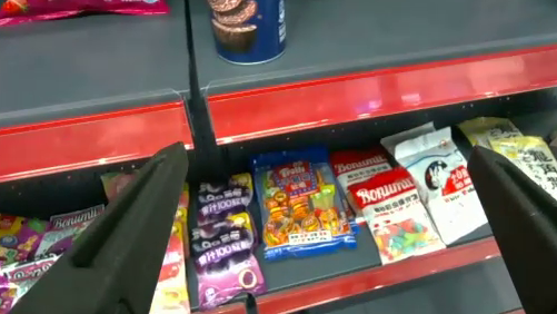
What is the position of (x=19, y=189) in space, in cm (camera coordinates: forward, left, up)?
(69.7, 48.2, -6.2)

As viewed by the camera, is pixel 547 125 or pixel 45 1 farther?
pixel 547 125

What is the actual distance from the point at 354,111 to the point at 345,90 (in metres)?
0.02

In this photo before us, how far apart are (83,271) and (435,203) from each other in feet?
2.21

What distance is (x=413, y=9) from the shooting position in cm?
36.7

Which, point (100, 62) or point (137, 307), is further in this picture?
point (100, 62)

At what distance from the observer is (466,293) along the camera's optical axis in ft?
3.14

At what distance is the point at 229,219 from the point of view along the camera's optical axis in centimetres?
66.9

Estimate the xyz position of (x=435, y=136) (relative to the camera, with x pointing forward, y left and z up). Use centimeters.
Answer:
(72.6, -32.9, 4.2)

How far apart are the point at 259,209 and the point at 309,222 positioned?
10.4 cm

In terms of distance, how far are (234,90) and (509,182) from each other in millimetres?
220

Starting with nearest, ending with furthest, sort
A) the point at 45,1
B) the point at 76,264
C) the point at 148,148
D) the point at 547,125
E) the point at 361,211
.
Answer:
the point at 76,264 < the point at 148,148 < the point at 45,1 < the point at 361,211 < the point at 547,125

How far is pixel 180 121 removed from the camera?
0.941ft

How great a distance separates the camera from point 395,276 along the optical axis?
2.047ft

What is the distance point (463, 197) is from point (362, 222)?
199 mm

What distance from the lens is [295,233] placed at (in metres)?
0.62

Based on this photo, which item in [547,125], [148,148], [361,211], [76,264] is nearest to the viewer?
[76,264]

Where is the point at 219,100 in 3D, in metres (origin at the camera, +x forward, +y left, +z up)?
(0.285, 0.045, 0.043)

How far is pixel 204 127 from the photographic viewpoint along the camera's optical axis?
308mm

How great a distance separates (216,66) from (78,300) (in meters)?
0.27

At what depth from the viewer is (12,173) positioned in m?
0.29

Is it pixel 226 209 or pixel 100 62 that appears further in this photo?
pixel 226 209

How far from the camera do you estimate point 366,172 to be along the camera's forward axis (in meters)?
0.72
